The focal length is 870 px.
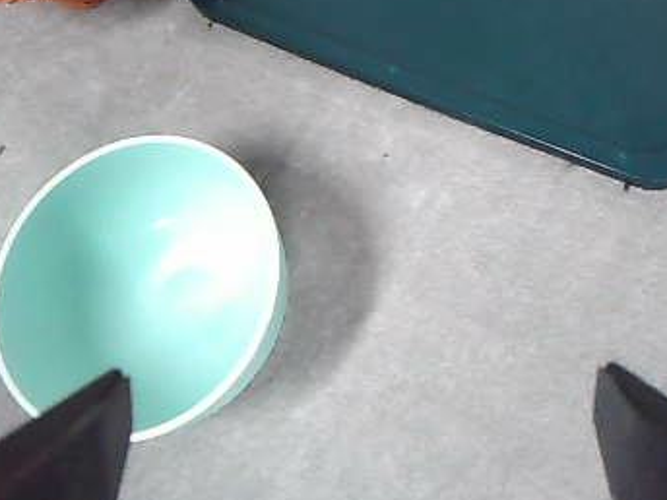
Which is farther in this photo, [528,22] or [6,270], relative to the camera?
[528,22]

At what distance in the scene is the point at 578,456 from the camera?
32.9 cm

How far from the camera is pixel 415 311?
362mm

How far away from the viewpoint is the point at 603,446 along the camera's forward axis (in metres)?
0.119

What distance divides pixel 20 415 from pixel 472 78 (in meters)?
0.248

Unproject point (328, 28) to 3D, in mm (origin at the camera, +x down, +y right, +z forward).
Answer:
(-105, -2, 406)

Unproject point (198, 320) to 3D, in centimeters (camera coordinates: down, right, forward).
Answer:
(3.1, -5.8, 38.5)

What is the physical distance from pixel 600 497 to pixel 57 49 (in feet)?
1.093

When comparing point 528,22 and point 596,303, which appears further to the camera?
point 528,22

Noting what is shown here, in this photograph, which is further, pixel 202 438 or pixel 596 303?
pixel 202 438

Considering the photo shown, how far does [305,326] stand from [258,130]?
0.097 meters

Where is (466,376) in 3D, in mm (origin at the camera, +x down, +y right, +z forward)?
(50, 53, 349)

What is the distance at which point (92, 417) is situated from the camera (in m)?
0.109

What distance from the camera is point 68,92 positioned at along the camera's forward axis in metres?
0.441

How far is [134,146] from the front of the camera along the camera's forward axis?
1.152ft

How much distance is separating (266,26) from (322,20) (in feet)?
0.090

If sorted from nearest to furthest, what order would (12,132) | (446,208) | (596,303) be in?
1. (596,303)
2. (446,208)
3. (12,132)

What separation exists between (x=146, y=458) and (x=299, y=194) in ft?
0.422

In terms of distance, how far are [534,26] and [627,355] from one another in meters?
0.148

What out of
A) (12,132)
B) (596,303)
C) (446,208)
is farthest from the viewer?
(12,132)

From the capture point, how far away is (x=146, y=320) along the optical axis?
392 millimetres

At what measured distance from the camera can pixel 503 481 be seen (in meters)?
0.334

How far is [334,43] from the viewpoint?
0.401 metres
